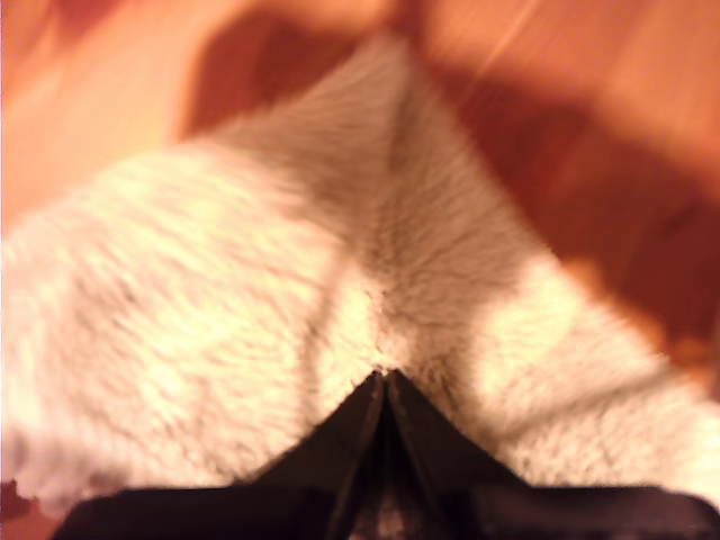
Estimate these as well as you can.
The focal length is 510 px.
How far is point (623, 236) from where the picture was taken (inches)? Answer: 7.6 inches
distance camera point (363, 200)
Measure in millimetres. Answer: 159 millimetres
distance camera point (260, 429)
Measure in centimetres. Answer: 13.6 centimetres
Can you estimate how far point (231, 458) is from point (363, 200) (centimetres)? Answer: 8.3 centimetres
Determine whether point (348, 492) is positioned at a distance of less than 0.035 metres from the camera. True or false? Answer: False
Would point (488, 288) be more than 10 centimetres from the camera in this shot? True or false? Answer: True
